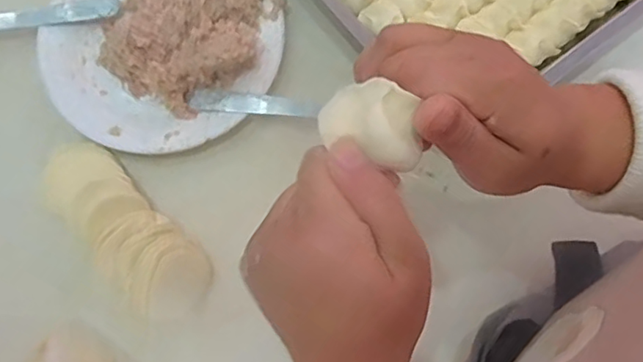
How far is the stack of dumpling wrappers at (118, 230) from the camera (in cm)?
48.1
